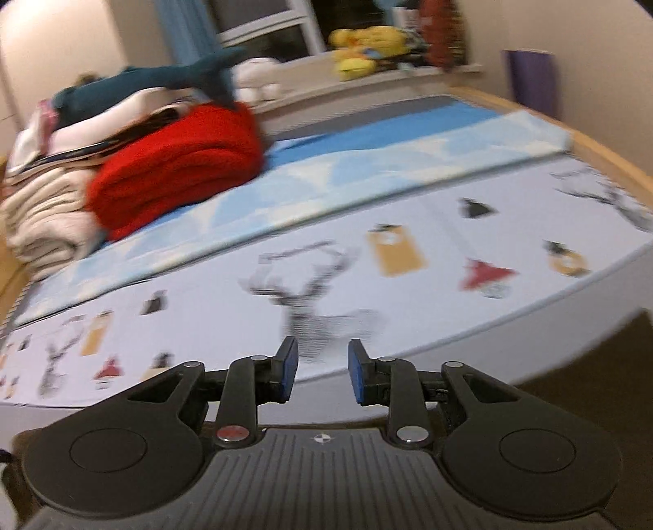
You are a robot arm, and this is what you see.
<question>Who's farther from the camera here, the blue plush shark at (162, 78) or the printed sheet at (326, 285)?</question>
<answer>The blue plush shark.</answer>
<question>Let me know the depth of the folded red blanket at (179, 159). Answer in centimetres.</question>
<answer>69.8 centimetres.</answer>
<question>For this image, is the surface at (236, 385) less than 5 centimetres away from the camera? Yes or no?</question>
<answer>No.</answer>
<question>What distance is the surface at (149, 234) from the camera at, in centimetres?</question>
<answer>76.8 centimetres.</answer>
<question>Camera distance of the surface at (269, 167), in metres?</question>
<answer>0.834 metres.</answer>
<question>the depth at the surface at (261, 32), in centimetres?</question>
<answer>150.6 centimetres.</answer>
